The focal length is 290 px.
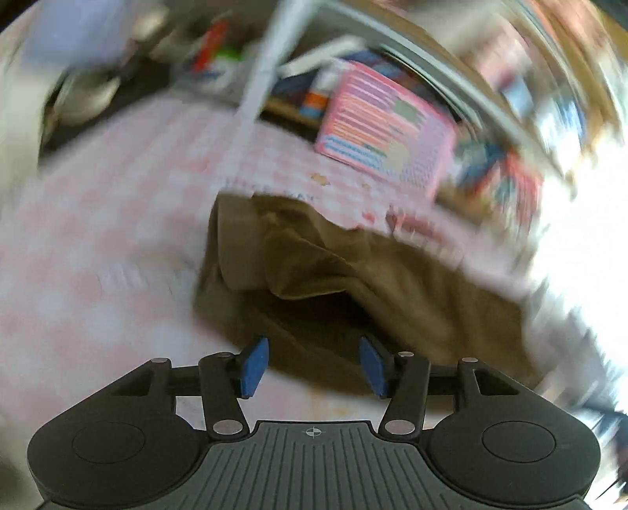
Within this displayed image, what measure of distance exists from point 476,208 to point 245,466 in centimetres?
87.3

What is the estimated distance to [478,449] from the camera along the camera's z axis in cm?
4.7

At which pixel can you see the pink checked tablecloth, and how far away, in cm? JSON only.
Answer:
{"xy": [98, 235], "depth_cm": 21.4}

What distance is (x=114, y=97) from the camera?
30.6 centimetres

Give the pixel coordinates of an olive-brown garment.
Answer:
(353,274)

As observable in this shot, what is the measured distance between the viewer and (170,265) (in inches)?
9.26

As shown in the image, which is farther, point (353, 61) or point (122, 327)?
point (353, 61)

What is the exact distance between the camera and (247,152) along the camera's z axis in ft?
1.399

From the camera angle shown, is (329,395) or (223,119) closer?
(329,395)

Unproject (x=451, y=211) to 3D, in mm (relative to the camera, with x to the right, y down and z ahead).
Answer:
(372, -161, 728)

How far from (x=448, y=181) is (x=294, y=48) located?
1.634 ft

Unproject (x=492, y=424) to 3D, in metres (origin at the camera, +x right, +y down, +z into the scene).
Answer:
(0.043, 0.037, 0.054)

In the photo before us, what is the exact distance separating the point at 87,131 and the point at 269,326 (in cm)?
37.1

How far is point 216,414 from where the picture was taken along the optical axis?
0.210 feet

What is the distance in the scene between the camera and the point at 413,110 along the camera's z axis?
0.550 metres

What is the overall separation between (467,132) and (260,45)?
0.540 metres

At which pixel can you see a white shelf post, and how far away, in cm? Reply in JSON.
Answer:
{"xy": [267, 54], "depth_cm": 43.3}

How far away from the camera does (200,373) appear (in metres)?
0.086

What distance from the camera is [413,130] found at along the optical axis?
22.43 inches

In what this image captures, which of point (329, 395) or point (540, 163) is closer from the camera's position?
point (329, 395)
